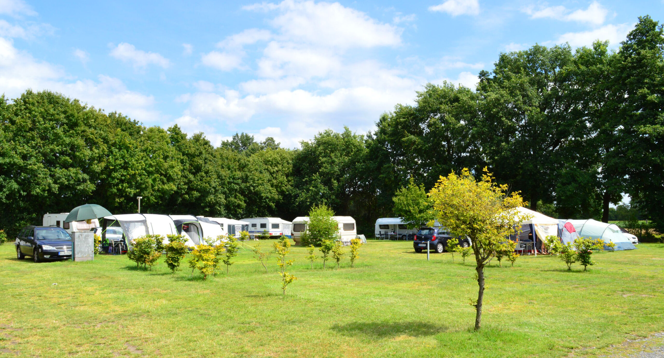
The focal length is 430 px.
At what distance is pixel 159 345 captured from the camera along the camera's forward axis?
6266 mm

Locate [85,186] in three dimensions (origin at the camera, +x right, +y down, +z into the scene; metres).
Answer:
(-19.33, 0.56, 34.09)

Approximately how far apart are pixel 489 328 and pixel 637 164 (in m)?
28.8

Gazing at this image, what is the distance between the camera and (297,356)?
573 cm

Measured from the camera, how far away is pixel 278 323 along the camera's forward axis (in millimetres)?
7574

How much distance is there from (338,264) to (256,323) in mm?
9569

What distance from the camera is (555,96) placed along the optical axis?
1380 inches

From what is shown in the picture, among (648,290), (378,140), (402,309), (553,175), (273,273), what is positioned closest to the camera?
(402,309)

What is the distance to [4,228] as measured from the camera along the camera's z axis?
32.8m

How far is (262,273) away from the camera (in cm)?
1504

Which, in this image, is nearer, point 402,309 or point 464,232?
point 464,232

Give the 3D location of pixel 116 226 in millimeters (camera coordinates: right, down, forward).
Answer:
(-11990, 2652, 24234)

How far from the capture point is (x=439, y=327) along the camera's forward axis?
23.7 ft

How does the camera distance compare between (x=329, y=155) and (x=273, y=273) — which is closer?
(x=273, y=273)

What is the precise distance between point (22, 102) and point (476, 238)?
38.2 m

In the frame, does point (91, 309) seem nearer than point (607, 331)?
No

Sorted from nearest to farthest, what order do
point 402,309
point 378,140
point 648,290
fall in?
1. point 402,309
2. point 648,290
3. point 378,140

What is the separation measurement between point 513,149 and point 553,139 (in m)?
3.50

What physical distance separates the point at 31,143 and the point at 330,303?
106 feet

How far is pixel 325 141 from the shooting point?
53.1 m

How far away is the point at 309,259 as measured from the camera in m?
15.9

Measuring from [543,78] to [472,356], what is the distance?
118 feet

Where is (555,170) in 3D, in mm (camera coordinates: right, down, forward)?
(17386, -636, 33875)
